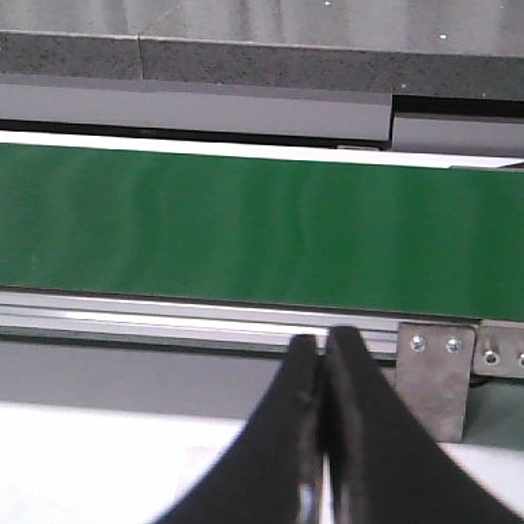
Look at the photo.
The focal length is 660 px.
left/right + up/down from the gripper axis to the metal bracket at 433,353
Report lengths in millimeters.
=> Move 48 mm right and 94 mm down.
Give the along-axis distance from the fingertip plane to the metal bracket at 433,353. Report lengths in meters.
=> Around 0.150 m to go.
